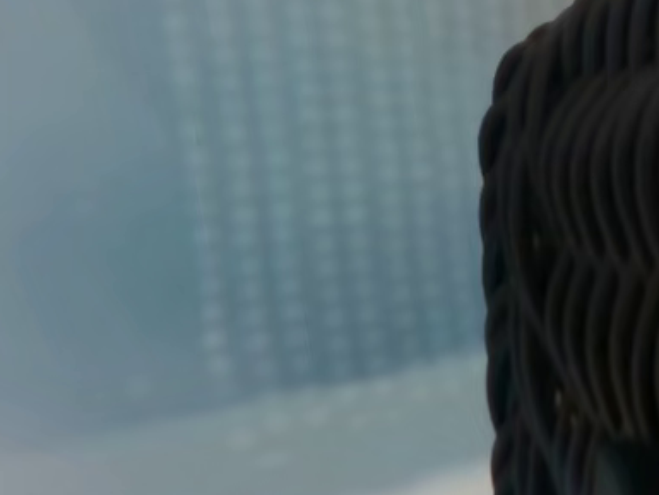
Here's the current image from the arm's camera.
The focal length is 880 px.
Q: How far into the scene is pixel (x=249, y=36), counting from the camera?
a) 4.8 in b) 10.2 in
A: b)
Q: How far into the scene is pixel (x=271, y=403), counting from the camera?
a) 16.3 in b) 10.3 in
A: b)
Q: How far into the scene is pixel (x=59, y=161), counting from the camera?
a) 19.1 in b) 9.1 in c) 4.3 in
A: b)
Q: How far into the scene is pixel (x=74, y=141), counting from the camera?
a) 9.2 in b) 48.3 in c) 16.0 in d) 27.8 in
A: a)
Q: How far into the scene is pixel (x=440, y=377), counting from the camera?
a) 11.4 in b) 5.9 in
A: a)
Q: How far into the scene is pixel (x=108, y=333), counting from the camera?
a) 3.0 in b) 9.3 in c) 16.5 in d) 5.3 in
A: b)
